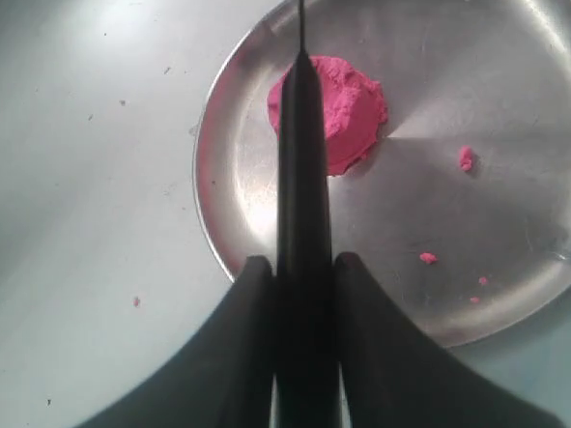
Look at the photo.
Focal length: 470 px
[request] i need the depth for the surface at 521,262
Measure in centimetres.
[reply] ~24.8 cm
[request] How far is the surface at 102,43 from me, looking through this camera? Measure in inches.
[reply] ~17.2 in
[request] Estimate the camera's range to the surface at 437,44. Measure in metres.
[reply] ~0.304 m
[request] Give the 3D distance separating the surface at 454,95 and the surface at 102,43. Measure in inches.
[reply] ~12.6 in
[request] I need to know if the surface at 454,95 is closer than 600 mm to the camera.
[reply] yes
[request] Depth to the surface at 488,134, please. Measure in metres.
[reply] ~0.274 m
